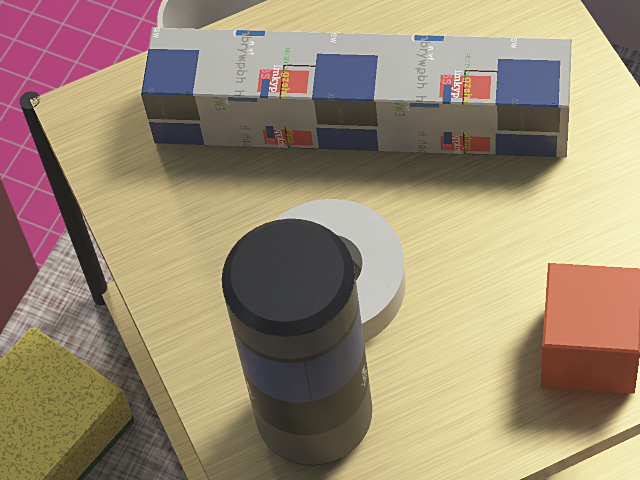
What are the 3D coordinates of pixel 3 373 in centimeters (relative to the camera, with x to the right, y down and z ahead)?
(-17.8, 7.5, 110.9)

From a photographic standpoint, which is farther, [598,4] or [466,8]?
[598,4]

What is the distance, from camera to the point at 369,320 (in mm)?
894

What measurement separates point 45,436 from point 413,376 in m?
0.275

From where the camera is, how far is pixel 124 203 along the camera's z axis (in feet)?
3.140

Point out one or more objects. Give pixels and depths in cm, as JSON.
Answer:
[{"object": "block", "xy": [591, 328], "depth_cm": 85.6}, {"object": "box", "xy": [359, 91], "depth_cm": 92.5}]

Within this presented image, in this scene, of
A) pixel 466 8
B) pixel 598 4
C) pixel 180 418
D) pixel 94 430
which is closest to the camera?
pixel 180 418

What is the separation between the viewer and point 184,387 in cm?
90.4

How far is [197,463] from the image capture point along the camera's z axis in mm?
1100

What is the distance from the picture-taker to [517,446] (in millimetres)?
877

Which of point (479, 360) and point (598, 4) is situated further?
point (598, 4)

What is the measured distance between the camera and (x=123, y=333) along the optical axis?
1.146 metres

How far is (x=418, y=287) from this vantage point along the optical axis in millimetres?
921

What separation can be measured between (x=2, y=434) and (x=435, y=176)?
304 millimetres

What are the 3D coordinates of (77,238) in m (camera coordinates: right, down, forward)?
(-0.136, -0.001, 1.102)

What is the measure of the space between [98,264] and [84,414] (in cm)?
9.4

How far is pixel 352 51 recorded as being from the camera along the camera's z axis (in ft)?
3.075

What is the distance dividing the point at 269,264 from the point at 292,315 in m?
0.025
